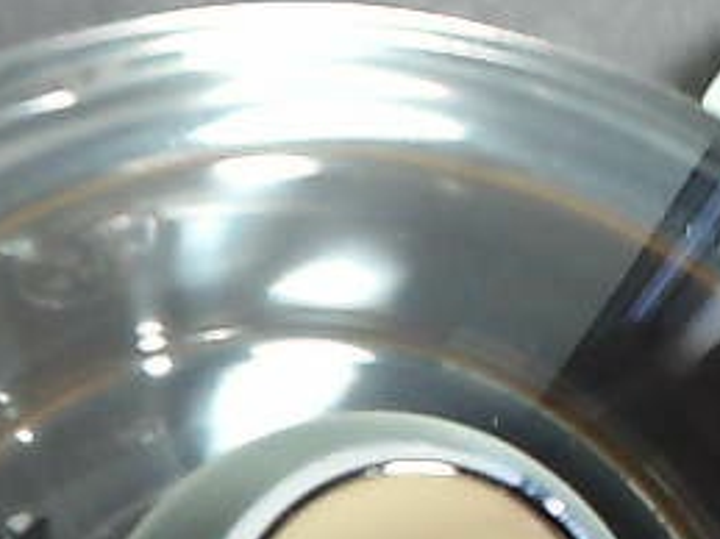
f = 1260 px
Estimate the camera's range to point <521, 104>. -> About 22.8 centimetres.
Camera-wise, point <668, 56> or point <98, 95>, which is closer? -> Point <98, 95>.
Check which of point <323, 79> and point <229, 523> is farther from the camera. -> Point <323, 79>.
